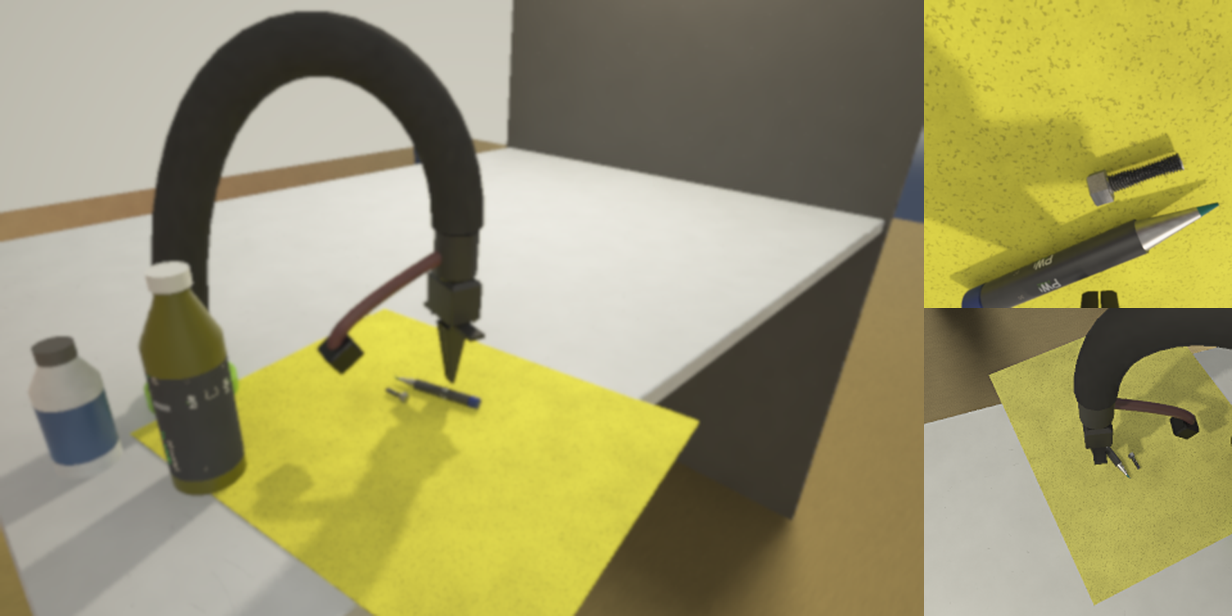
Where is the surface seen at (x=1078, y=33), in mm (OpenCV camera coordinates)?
(0, -28, 67)

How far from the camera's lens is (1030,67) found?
2.83 inches

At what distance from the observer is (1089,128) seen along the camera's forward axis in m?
0.081

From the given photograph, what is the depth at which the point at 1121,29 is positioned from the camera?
66 mm

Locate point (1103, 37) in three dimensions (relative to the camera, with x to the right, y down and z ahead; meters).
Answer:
(0.006, -0.027, 0.067)

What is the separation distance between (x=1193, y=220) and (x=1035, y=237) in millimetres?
56

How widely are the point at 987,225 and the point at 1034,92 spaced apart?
5.3cm

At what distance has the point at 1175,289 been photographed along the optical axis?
13.0 centimetres

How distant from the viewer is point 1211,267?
0.395ft

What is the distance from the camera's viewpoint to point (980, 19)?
66 mm

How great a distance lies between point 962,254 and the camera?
0.112 meters

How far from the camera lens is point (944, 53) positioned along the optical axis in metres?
0.070

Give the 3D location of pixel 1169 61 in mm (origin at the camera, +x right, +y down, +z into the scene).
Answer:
(23, -24, 70)

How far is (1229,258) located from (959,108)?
118 mm

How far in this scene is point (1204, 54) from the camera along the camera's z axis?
0.069 m
